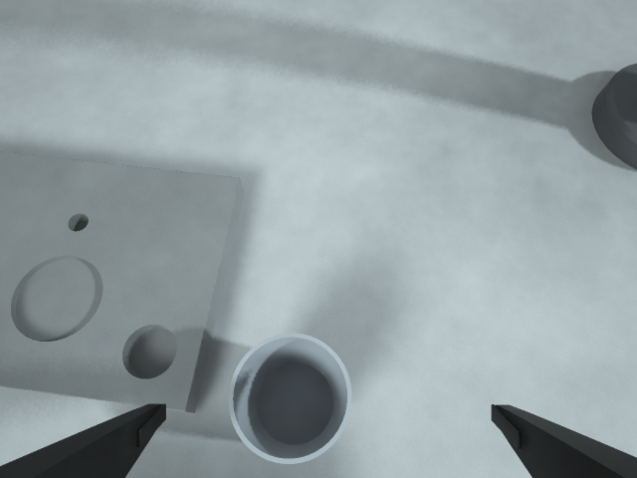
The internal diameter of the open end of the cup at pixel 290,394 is 48 millimetres.
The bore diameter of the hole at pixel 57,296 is 49 millimetres.
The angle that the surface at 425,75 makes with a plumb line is 90 deg.
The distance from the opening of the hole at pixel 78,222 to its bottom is 9 millimetres.
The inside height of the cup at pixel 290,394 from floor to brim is 52 millimetres.
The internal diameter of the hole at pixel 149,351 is 28 millimetres.
